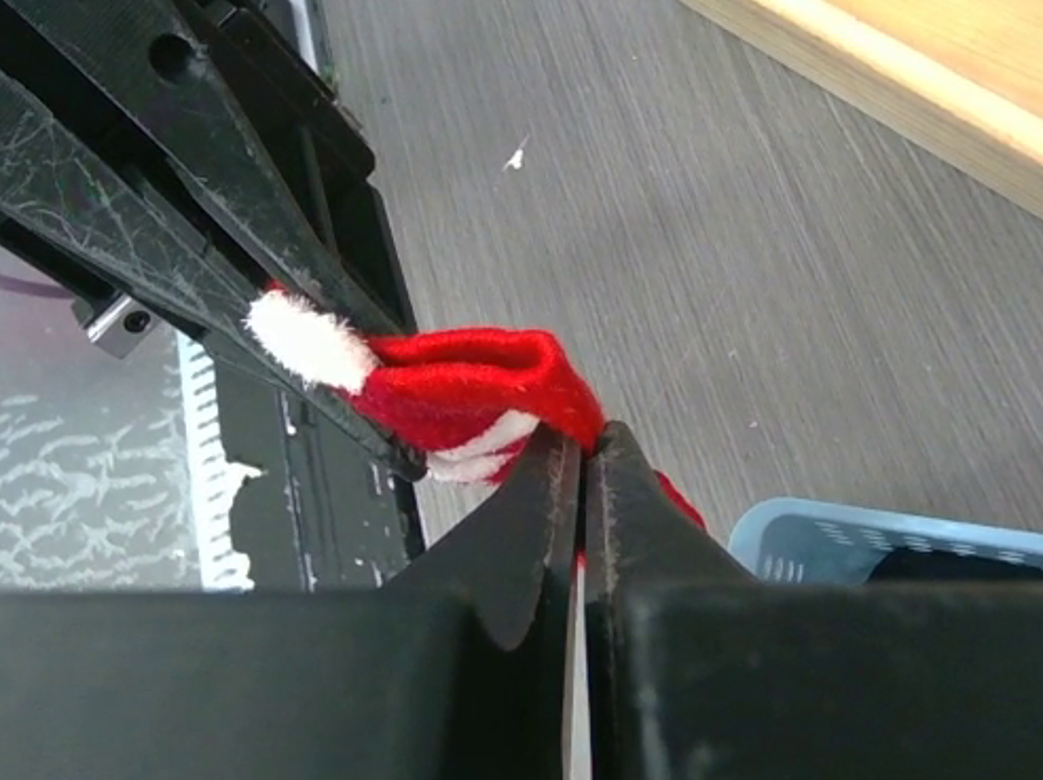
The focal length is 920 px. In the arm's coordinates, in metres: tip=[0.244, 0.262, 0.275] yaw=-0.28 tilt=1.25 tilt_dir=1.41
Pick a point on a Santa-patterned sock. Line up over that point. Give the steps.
Santa-patterned sock: pixel (455, 387)
Where the gripper would land: (579, 435)
Gap right in the picture ≈ -0.013 m
Gap up in the picture ≈ 0.004 m
Picture right, in the arm's axes = (cos(yaw), sin(yaw)) = (cos(-0.28), sin(-0.28)) = (0.961, -0.276)
Picture up, in the arm's axes = (-sin(yaw), cos(yaw)) = (0.276, 0.961)
Move = gap right × picture right + gap up × picture up = -0.013 × (0.961, -0.276) + 0.004 × (0.276, 0.961) = (-0.011, 0.007) m
Goal = tip + move = (0.244, 0.262) + (-0.011, 0.007) = (0.233, 0.269) m
Length of the move = √((-0.011)² + 0.007²) = 0.013 m
Lined up before moving (within 0.02 m)? 0.013 < 0.02, so yes
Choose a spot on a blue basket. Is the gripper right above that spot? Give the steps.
Blue basket: pixel (804, 544)
Where the gripper would land: (579, 435)
Gap right in the picture ≈ 0.007 m
Gap up in the picture ≈ 0.006 m (as if seen from straight overhead; perspective puts the point's pixel below the landing spot)
Picture right, in the arm's axes = (cos(yaw), sin(yaw)) = (cos(-0.28), sin(-0.28)) = (0.961, -0.276)
Picture up, in the arm's axes = (-sin(yaw), cos(yaw)) = (0.276, 0.961)
Move = gap right × picture right + gap up × picture up = 0.007 × (0.961, -0.276) + 0.006 × (0.276, 0.961) = (0.008, 0.004) m
Goal = tip + move = (0.244, 0.262) + (0.008, 0.004) = (0.252, 0.266) m
Length of the move = √(0.008² + 0.004²) = 0.009 m
Lined up (within 0.02 m)? 0.009 < 0.02, so yes
